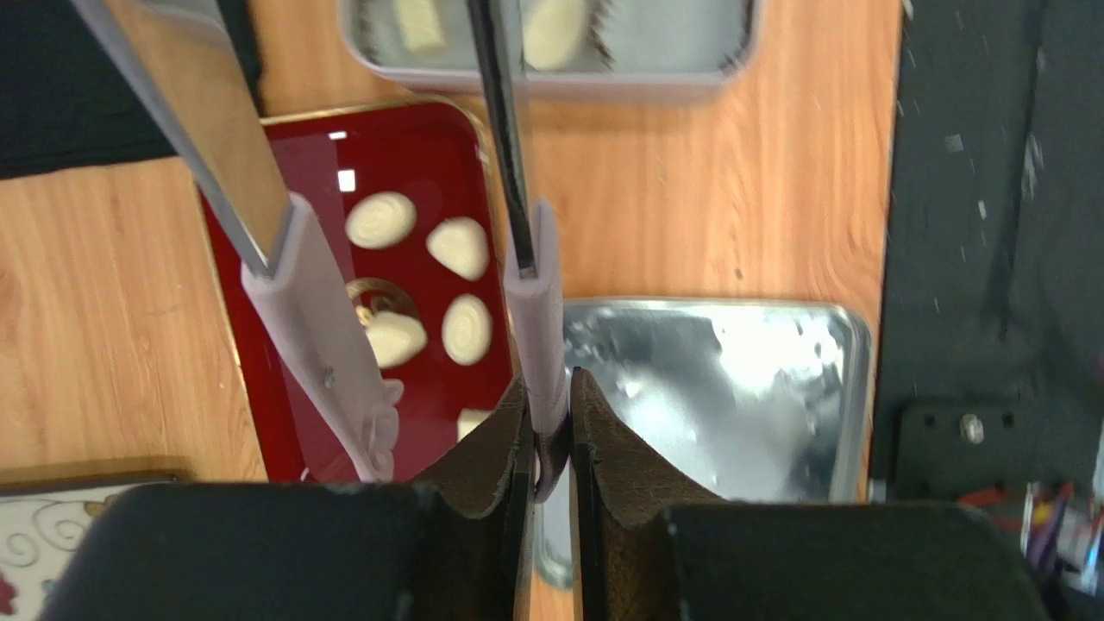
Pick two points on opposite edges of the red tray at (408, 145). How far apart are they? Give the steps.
True size ≈ 17.9 cm
Opposite edges: (363, 108), (475, 408)
Apparent size = sqrt((475 - 363)^2 + (408 - 108)^2) = 320 px
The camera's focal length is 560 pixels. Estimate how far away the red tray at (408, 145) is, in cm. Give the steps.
Depth = focal length * true size / apparent size = 560 * 17.9 / 320 = 31.3 cm
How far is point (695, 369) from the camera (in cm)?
32.0
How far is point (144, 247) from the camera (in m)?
0.337
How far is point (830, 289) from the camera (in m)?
0.304
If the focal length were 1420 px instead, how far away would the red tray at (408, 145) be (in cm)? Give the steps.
Depth = focal length * true size / apparent size = 1420 * 17.9 / 320 = 79.4 cm
